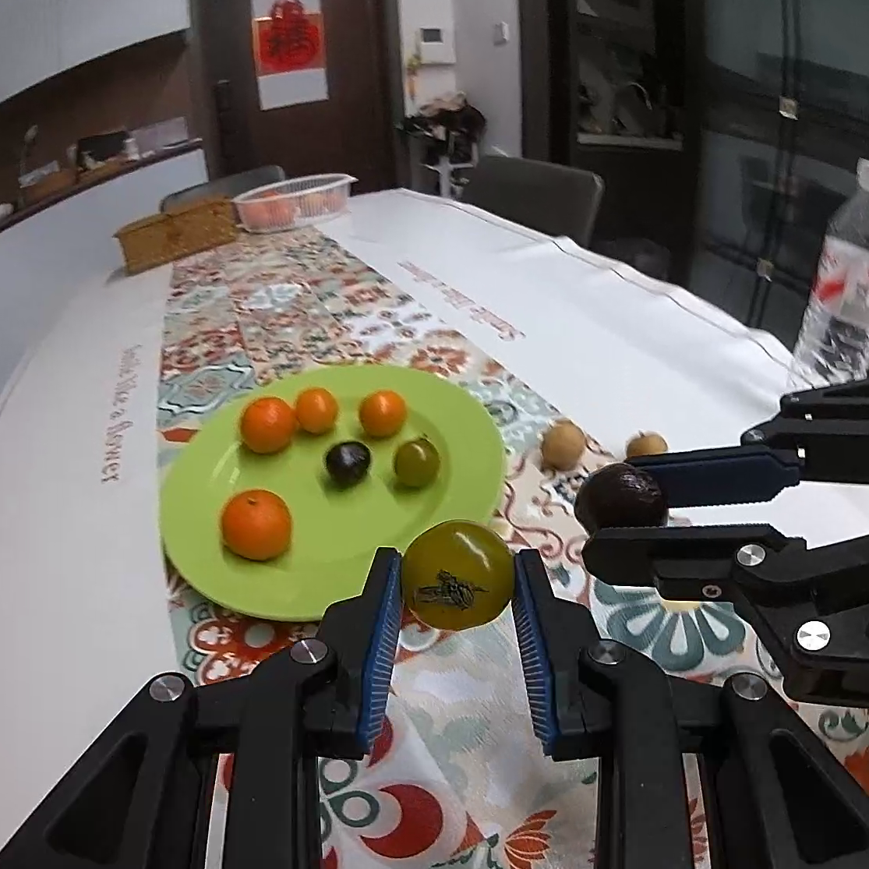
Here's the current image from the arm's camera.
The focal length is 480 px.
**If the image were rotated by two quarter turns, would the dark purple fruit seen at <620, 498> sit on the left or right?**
Left

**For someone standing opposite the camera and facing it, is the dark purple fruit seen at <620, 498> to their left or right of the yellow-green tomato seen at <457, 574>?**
Left

